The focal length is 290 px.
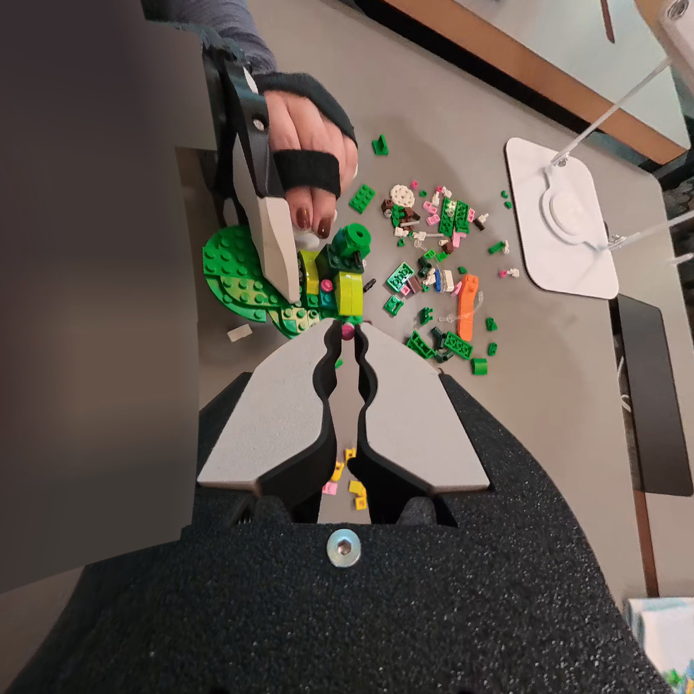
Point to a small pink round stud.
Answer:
(347, 331)

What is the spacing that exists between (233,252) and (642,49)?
823mm

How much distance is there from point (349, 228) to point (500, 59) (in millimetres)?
440

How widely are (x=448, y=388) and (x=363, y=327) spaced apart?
4.3 cm

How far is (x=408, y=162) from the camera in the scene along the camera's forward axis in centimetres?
33.5

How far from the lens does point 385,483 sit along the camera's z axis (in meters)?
0.070

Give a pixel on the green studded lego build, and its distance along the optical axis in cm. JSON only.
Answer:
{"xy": [240, 278], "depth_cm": 16.2}

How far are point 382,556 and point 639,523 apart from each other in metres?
0.455

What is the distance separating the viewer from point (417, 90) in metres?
0.367

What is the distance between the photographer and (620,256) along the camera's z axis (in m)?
0.430

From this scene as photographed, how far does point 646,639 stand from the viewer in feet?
0.912

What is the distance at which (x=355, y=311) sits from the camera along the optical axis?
0.180 m

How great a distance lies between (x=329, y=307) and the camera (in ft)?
0.601

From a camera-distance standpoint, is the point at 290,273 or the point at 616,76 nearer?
the point at 290,273

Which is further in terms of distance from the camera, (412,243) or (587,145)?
(587,145)

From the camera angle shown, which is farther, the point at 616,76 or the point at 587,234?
the point at 616,76

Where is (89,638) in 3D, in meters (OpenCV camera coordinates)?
(-0.035, 0.040, 0.040)

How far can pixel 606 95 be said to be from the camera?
1.393 ft

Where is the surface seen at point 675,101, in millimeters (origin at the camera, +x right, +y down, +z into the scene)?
(575, -429, 509)
